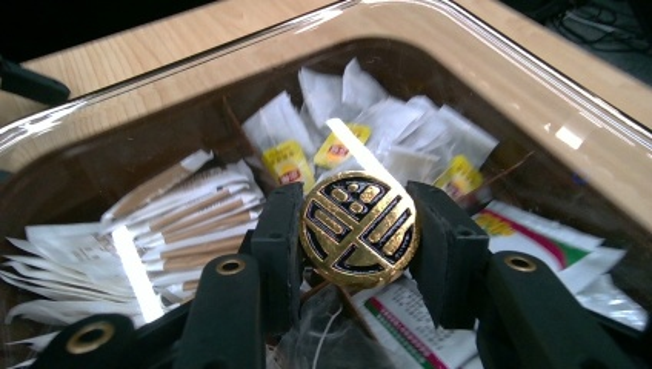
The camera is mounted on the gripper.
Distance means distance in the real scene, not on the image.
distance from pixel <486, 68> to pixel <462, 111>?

135 millimeters

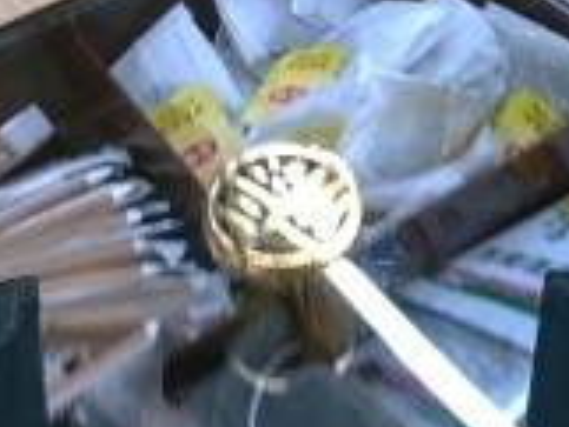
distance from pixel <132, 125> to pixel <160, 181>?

23 millimeters

